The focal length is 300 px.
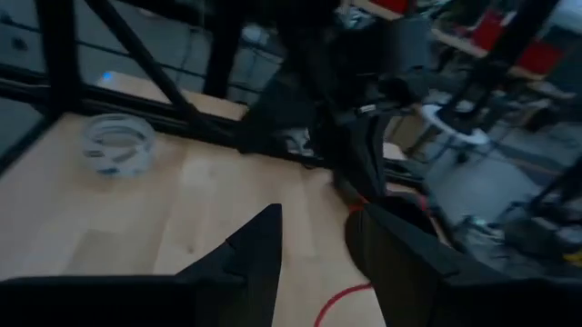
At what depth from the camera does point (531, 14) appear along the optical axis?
1.324 m

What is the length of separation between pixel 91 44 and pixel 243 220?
2.488m

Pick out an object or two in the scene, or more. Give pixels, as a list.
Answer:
- red strand (336, 296)

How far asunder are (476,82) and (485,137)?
1.113 feet

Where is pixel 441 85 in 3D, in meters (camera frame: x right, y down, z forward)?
(1.230, -0.659, 2.445)

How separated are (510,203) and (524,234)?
1.703 feet

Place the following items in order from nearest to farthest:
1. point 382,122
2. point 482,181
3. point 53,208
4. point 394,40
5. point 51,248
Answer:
point 394,40 < point 382,122 < point 51,248 < point 53,208 < point 482,181

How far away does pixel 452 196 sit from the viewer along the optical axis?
7.986 ft

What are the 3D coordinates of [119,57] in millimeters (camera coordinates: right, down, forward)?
(-1335, -824, 2246)

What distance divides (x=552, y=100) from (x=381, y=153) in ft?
18.117

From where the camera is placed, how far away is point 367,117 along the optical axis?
0.239 meters

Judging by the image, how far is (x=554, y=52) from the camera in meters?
2.227

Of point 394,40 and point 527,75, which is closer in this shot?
point 394,40

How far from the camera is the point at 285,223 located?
469 millimetres

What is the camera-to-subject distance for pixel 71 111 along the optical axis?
1.622 feet

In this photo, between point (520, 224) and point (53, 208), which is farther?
point (520, 224)

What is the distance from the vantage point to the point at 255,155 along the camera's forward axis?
580 mm

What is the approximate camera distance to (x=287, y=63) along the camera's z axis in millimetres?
239
